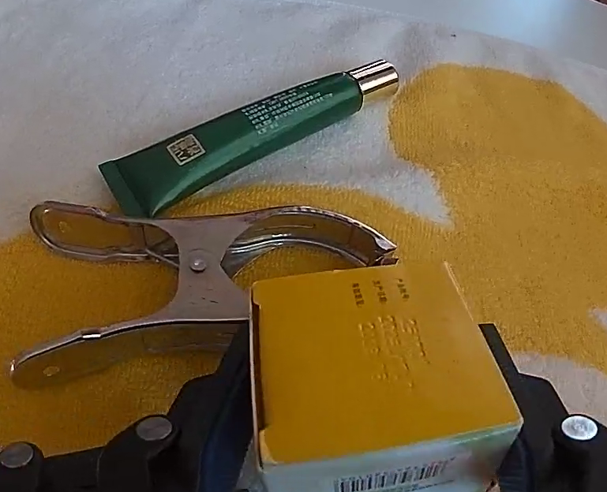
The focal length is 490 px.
### Report the depth value at the yellow box @ (384, 379). Measure in centimetres.
Approx. 8.6 cm

### Pixel (45, 272) is less than 6 cm from camera, true?
Nope

### What's the depth to the large metal spring clamp @ (194, 277)? Measure in centimetres.
Approx. 13.1 cm

### Is it the towel @ (557, 166) or pixel (300, 2) that's closer to the camera?
The towel @ (557, 166)

### the camera and the green tube @ (249, 143) more than 40 cm apart?
Nope

